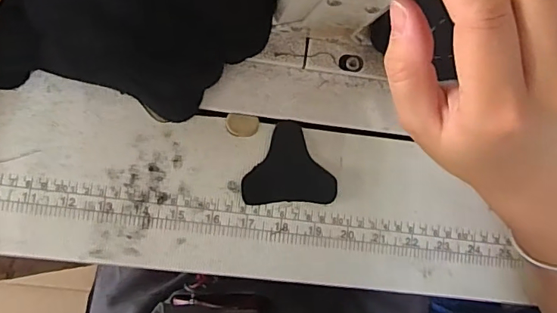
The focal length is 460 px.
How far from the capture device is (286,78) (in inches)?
13.71

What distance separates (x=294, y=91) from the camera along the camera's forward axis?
349 mm

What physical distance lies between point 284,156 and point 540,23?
0.715 ft

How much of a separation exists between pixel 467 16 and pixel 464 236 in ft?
0.834

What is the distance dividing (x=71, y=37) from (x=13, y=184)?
11.3cm

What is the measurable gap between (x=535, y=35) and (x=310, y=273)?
238 mm

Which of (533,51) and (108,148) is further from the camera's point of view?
(108,148)

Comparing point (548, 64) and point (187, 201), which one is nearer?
point (548, 64)

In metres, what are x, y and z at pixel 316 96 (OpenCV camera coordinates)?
(0.029, -0.046, 0.351)

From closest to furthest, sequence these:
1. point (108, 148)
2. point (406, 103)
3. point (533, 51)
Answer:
point (533, 51) → point (406, 103) → point (108, 148)

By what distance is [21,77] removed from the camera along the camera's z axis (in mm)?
328

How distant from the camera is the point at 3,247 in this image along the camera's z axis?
32.2cm

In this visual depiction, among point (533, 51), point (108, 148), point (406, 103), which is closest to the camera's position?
point (533, 51)

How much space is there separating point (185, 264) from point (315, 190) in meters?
0.109

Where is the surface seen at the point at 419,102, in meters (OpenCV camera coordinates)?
(0.058, -0.022, 0.191)

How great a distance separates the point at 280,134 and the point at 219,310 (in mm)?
150

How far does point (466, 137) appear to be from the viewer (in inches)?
7.00

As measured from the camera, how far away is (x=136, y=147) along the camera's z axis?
1.103 ft

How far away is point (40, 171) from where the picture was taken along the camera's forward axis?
0.326 meters

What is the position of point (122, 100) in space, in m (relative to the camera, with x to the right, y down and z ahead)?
(-0.114, -0.041, 0.338)

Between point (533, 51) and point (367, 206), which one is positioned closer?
point (533, 51)

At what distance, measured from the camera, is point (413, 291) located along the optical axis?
35.3 centimetres

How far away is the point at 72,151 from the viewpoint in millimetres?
331
